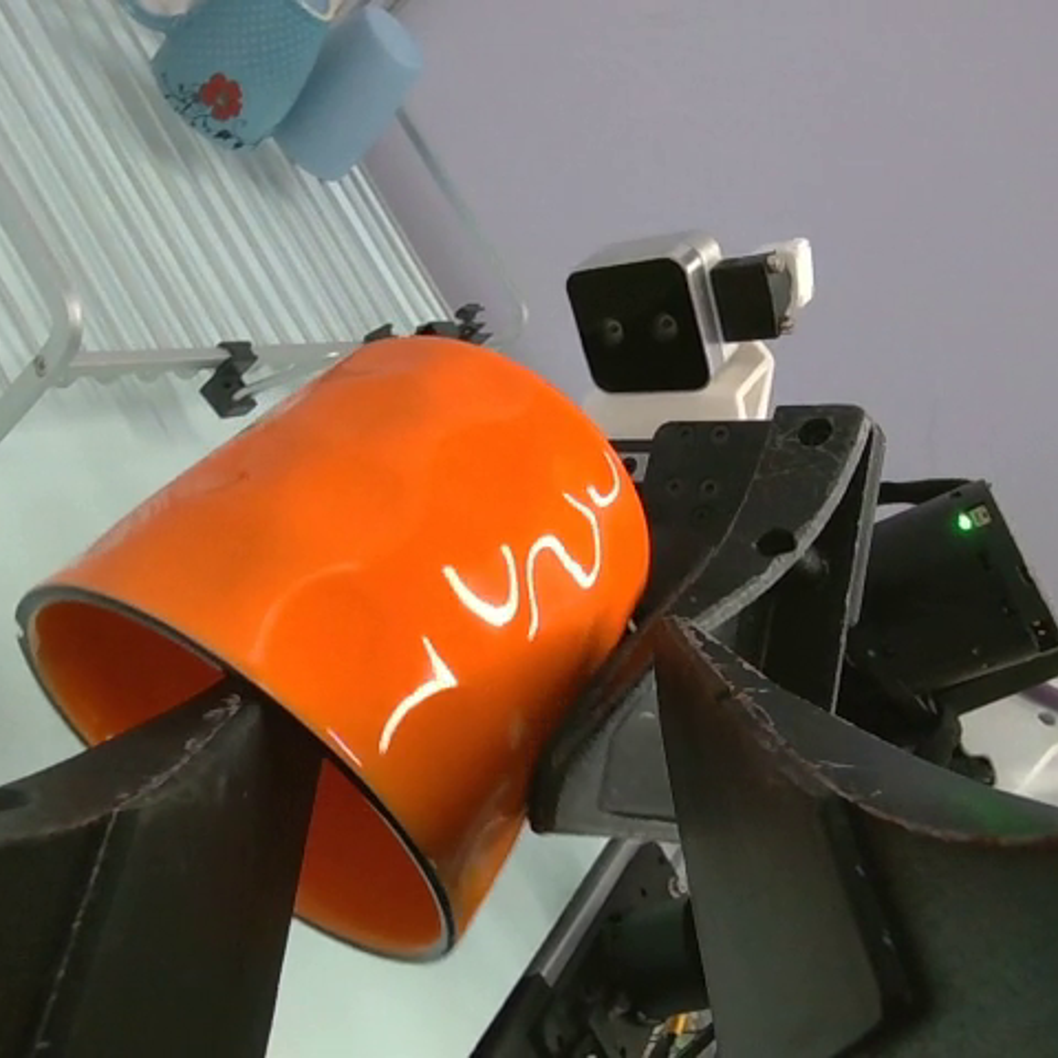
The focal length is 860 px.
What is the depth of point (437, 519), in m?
0.130
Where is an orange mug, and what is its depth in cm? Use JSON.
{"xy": [413, 552], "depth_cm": 12.5}
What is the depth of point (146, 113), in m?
0.581
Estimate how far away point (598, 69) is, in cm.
72.0
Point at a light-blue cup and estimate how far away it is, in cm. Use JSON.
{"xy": [369, 67], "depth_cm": 57.8}
